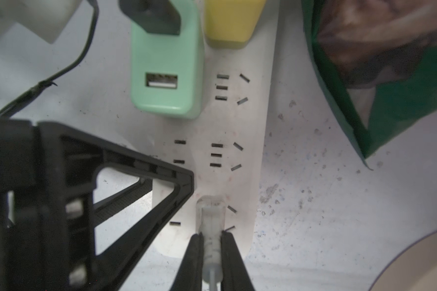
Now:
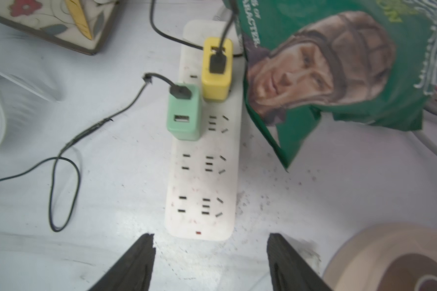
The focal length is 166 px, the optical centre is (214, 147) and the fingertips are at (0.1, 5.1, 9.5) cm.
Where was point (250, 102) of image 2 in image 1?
[322, 37]
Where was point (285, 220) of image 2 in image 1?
[331, 220]
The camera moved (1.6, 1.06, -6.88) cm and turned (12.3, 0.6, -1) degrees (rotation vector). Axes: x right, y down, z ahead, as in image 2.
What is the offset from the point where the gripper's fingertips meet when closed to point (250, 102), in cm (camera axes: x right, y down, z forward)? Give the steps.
Match in image 1: (322, 37)
Lens distortion: small
Without the rotation = (322, 37) rotated by (-12.3, -0.6, 1) degrees = (310, 85)
Shift in x = 310 - 250 = 60 px
Pixels from centre = 310 - 214 = 96 px
Depth = (focal length * move right - pixels from centre * move ahead) / shift = (166 * 1.6 - 96 * (-6.88)) / 60 = (265.6 - (-660.48)) / 60 = 926.08 / 60 = 15.4 cm
Right of the camera ~ 3.4 cm
Down from the camera ~ -3.9 cm
Offset = (right, down, depth) - fingertips = (3.4, -3.9, 15.4) - (0.1, 5.1, 9.5) = (3.3, -9.0, 5.9) cm
Between the fingers? no
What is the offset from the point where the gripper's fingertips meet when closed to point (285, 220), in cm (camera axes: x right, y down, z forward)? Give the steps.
Match in image 1: (331, 220)
Lens distortion: small
Without the rotation = (331, 220) rotated by (-12.3, -0.6, 1) degrees = (342, 269)
Shift in x = 342 - 285 = 57 px
Pixels from centre = 342 - 214 = 128 px
Depth = (focal length * move right - pixels from centre * move ahead) / shift = (166 * 1.6 - 128 * (-6.88)) / 57 = (265.6 - (-880.64)) / 57 = 1146.24 / 57 = 20.1 cm
Right of the camera ~ 8.7 cm
Down from the camera ~ 8.3 cm
Offset = (right, down, depth) - fingertips = (8.7, 8.3, 20.1) - (0.1, 5.1, 9.5) = (8.6, 3.2, 10.6) cm
Between the fingers? no
